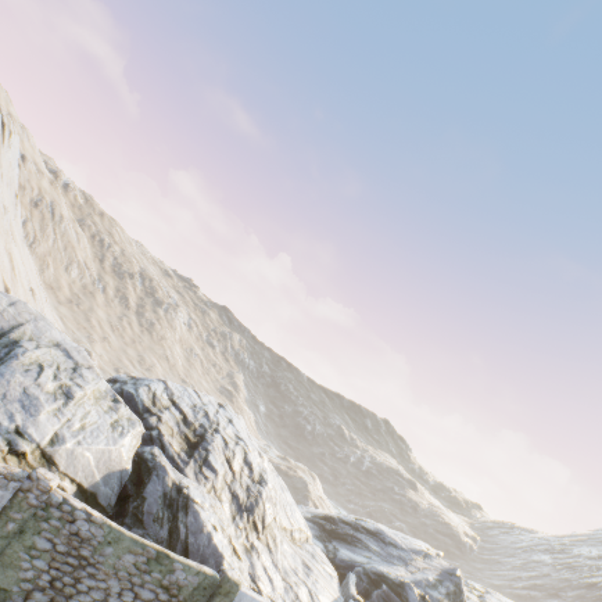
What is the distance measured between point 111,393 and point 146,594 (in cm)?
777

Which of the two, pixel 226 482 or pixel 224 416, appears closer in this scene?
pixel 226 482

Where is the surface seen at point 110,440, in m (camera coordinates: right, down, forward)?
(-6.59, 4.85, 15.45)

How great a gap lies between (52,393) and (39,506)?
414 centimetres

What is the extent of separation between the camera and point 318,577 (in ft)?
75.2

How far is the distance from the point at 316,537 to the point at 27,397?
2589cm

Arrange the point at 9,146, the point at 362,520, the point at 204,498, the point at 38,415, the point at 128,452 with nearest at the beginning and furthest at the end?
1. the point at 38,415
2. the point at 128,452
3. the point at 204,498
4. the point at 362,520
5. the point at 9,146

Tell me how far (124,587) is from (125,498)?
405 centimetres

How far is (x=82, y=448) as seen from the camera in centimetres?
1414

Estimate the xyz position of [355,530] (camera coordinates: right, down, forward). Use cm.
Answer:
(434, 1805, 3436)

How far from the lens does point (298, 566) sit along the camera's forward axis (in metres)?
22.5

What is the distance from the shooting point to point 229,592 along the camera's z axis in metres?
13.3

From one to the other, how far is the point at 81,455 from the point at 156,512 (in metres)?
3.35

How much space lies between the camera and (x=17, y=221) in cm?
6712

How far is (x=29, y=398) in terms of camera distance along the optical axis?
13835 millimetres

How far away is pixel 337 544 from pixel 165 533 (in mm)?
20866

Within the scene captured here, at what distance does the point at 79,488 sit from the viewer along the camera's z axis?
14276mm

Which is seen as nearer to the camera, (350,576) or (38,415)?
(38,415)

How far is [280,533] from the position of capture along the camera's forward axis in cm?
2484

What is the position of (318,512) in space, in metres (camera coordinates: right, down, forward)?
(1.66, 19.67, 40.74)

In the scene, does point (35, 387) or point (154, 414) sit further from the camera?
point (154, 414)

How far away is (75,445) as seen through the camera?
13.9 meters

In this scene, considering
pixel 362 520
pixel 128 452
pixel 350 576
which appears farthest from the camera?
pixel 362 520
